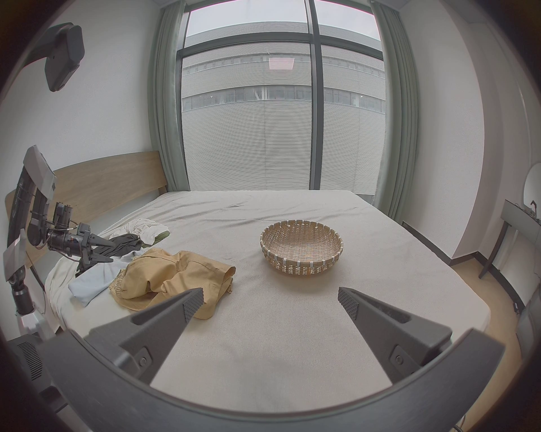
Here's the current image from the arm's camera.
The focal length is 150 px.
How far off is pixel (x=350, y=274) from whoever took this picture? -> 402 mm
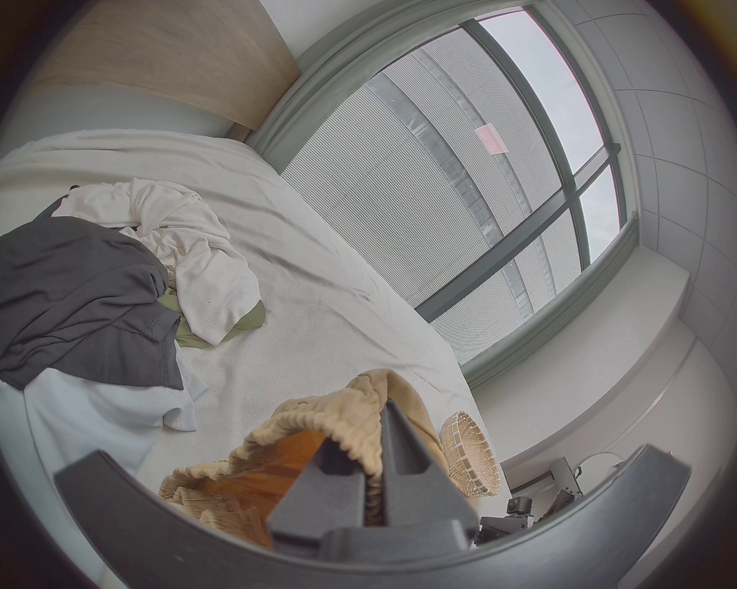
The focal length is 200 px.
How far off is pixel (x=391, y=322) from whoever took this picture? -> 787 mm
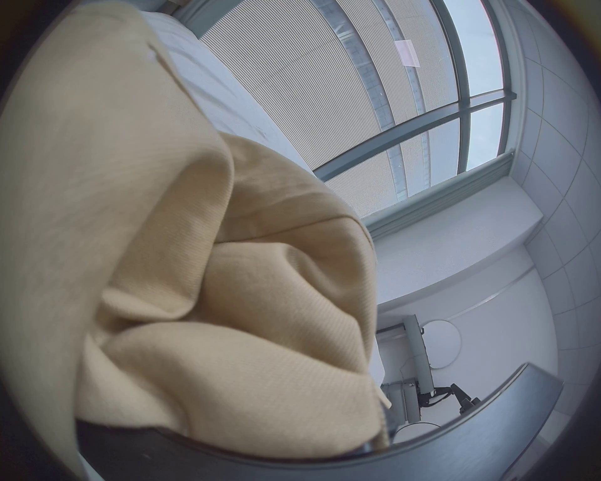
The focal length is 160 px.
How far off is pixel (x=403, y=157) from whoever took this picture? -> 1200 mm
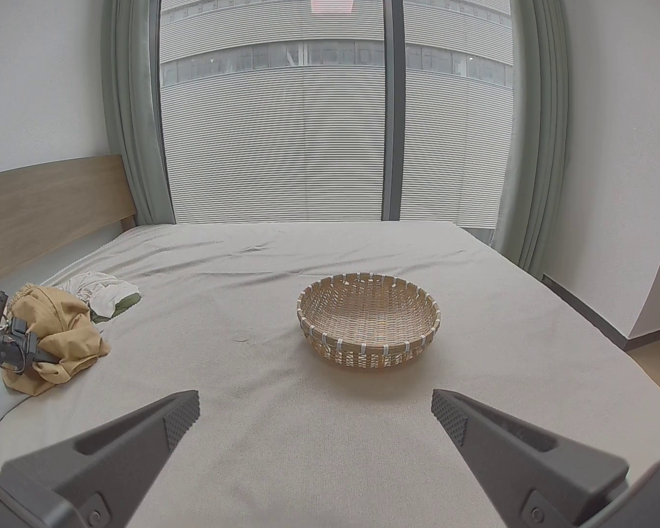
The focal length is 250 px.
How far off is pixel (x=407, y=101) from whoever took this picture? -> 1195 mm
